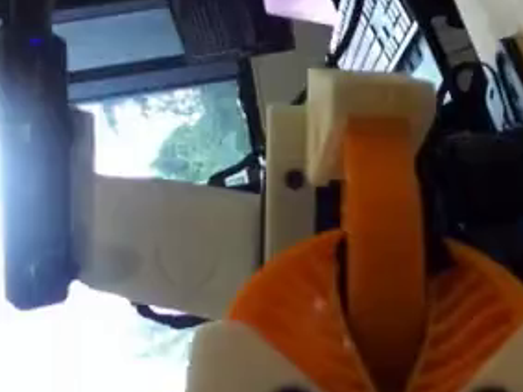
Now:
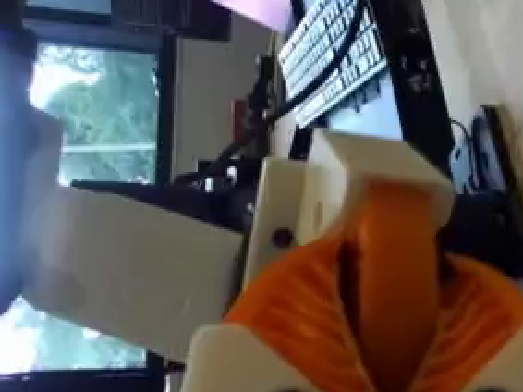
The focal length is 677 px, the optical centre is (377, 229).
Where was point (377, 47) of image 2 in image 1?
[406, 12]
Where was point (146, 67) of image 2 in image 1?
[234, 95]
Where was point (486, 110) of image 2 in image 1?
[506, 42]
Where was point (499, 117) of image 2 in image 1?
[519, 46]
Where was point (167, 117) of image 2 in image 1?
[258, 135]
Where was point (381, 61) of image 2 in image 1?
[412, 25]
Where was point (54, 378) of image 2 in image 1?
out of view
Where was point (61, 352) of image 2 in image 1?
hidden
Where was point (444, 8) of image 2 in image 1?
out of view
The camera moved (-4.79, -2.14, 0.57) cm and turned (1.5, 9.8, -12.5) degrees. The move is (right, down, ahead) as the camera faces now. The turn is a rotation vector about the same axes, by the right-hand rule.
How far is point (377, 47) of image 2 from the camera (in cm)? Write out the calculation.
Same point in image 1: (406, 12)
Lens distortion: small
With the camera's turn undone = (406, 12) rotated by (-1.5, -9.8, 12.5) degrees = (335, 30)
Parallax in x = 335 - 377 = -42 px
Pixels from centre = 335 - 377 = -42 px
Depth = (focal length * move right - pixels from centre * move ahead) / parallax = (677 * (-4.79) - (-42) * 0.57) / (-42) = (-3242.83 - (-23.94)) / (-42) = -3218.89 / (-42) = 76.6 cm
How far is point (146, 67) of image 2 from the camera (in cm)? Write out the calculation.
Same point in image 1: (234, 95)
Lens distortion: small
With the camera's turn undone = (234, 95) rotated by (-1.5, -9.8, 12.5) degrees = (142, 65)
Parallax in x = 142 - 146 = -4 px, too small to triangulate
Depth by eye: about 355.2 cm
